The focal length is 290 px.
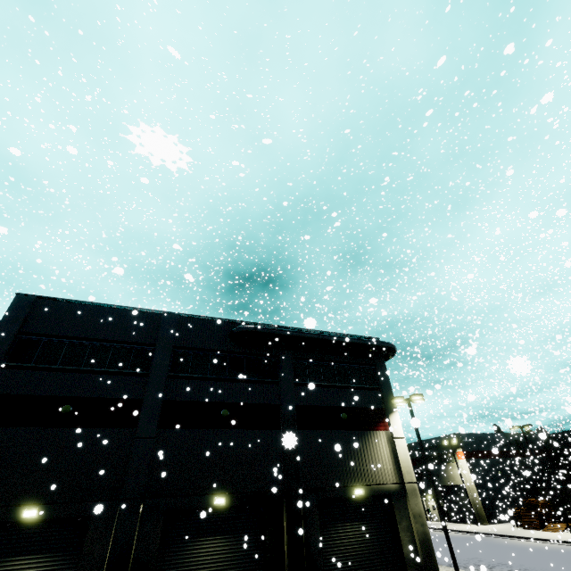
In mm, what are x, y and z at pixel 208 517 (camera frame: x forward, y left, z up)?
(14227, 3846, -11581)

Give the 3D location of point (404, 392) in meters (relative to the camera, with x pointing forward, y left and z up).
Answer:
(10.48, -4.37, -3.91)

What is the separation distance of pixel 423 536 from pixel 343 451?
613 cm

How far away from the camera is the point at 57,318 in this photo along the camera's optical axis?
16.8m

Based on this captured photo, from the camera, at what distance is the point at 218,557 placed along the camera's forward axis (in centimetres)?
1354

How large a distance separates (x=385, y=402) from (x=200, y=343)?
546 inches

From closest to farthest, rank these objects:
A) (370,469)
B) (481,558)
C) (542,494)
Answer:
(370,469) < (481,558) < (542,494)

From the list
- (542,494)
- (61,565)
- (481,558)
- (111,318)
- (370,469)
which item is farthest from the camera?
(542,494)

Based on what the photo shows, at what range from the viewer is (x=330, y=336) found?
21.1 m

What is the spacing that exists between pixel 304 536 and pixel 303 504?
133 centimetres

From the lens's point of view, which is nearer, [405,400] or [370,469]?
[370,469]

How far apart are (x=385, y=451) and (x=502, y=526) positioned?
106 feet

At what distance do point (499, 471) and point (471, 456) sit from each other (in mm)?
4720

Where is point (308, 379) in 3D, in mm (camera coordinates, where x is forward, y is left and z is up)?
(20062, -1599, -6614)

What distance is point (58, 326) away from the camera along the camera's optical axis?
54.2 ft

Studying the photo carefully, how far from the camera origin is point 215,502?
14.3 metres

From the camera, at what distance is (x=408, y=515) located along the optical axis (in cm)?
1712

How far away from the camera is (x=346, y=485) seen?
54.6 feet

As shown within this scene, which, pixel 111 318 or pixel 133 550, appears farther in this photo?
pixel 111 318

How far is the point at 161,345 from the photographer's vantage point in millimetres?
17672

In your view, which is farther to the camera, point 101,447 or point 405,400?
point 405,400

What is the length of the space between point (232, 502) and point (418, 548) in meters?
11.1

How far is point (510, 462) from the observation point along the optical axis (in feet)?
146
